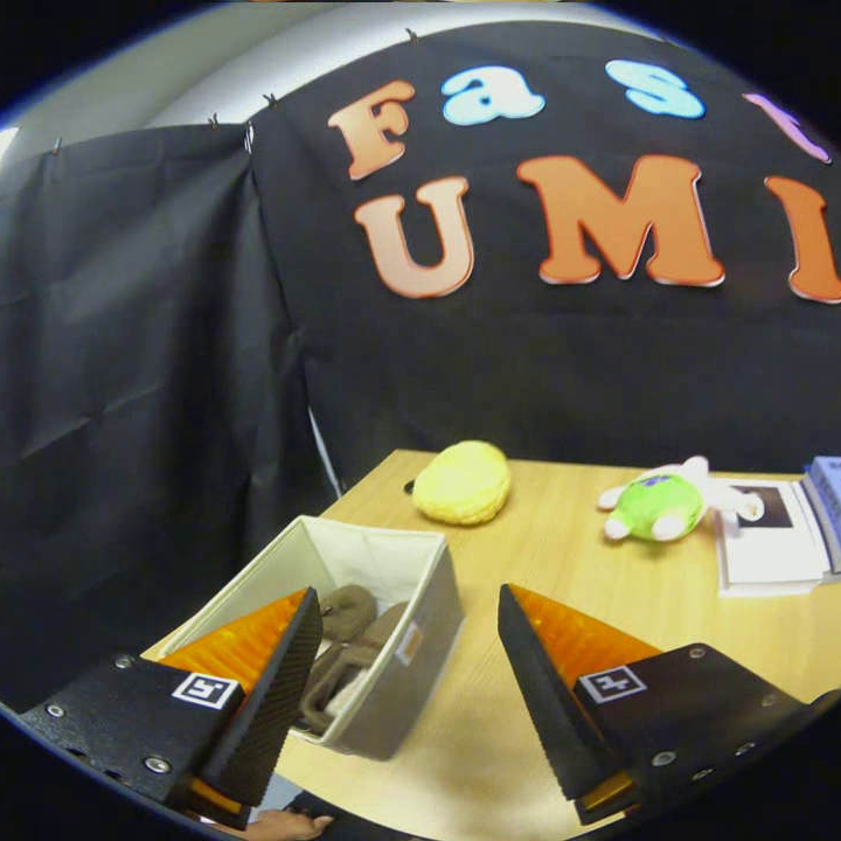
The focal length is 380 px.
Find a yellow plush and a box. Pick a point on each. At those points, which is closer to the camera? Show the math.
Yellow plush: at (463, 482), depth: about 58.7 cm
Box: at (322, 556), depth: about 44.3 cm
Compare the depths: 44.3 < 58.7
Closer: box
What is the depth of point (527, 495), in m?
0.659
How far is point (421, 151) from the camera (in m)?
0.655
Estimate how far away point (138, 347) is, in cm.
77.2
